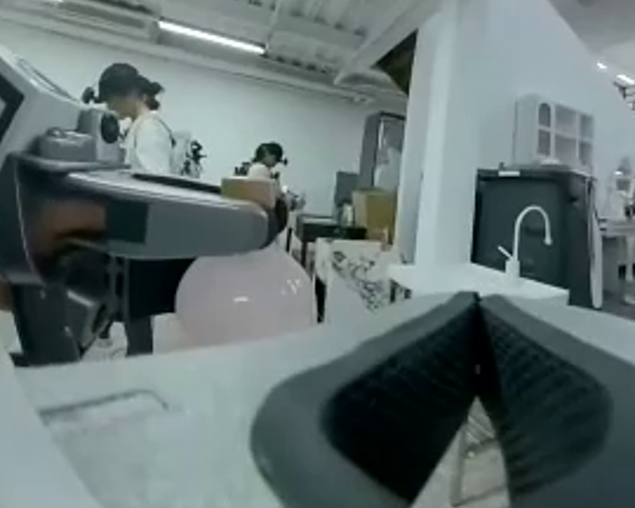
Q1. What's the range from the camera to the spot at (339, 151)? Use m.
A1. around 5.803m

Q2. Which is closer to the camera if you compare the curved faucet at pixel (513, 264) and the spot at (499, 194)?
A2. the curved faucet at pixel (513, 264)

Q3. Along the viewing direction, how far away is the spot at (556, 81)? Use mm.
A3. around 3115mm

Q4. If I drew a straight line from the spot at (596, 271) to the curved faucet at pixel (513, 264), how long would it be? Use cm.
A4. around 83.3cm

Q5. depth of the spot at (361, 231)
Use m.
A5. around 3.302m

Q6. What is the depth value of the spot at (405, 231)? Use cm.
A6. around 303.5cm

